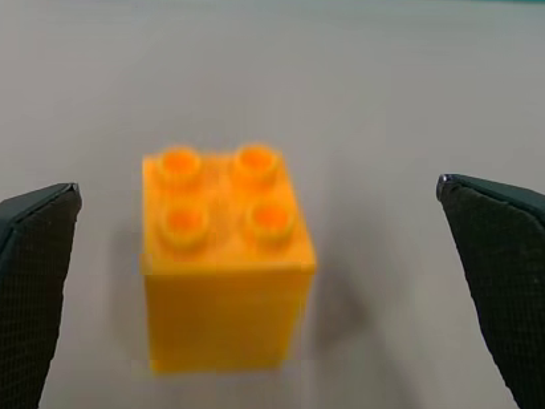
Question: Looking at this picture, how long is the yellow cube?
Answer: around 46 millimeters

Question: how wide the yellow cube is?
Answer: around 30 millimeters

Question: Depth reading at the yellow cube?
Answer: around 91 millimeters

